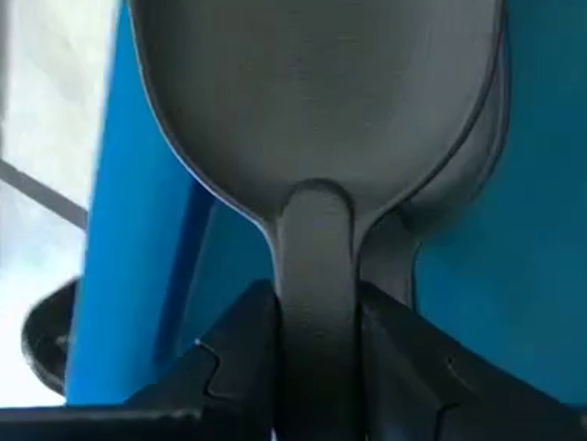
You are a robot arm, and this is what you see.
Find the distance between pixel column 507, row 363 and the camera. [mm] Leave out the unit.
184
Tell which is farther away: pixel column 103, row 181 or the long black spoon @ column 313, row 73.
pixel column 103, row 181
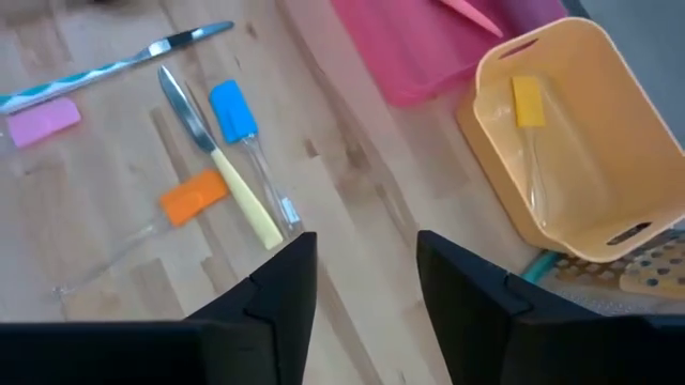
Find the distance between pixel column 597, row 201 and the camera. [mm] Leave out the unit.
363
Tell which is farther away: the yellow-headed spatula @ column 527, row 102 or the yellow-handled knife @ column 245, row 203.
yellow-headed spatula
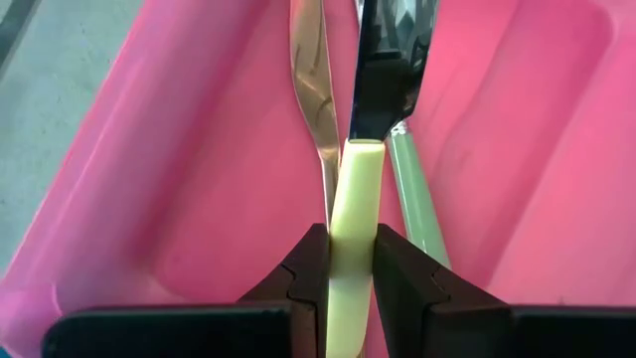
Find the distance between the metal utensil @ column 313, row 89 and the camera. [mm] Leave out the unit.
165
Tell which is farther away: pixel column 74, row 323 or pixel column 330, row 109.
pixel column 330, row 109
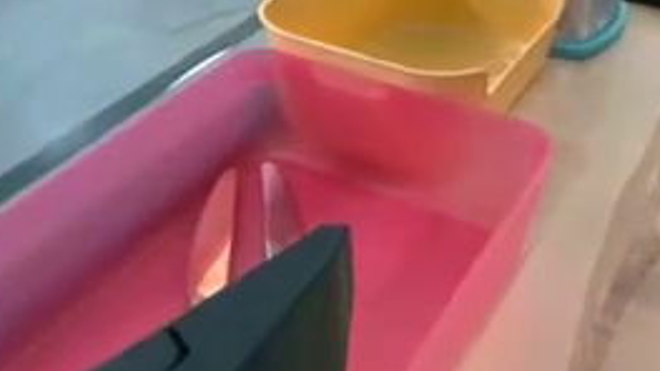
Find the distance between pixel column 43, row 241 and the camera. [mm] Leave out the unit.
385
Tell which is farther away: pixel column 573, row 139 or the pink bin @ column 392, row 297.
pixel column 573, row 139
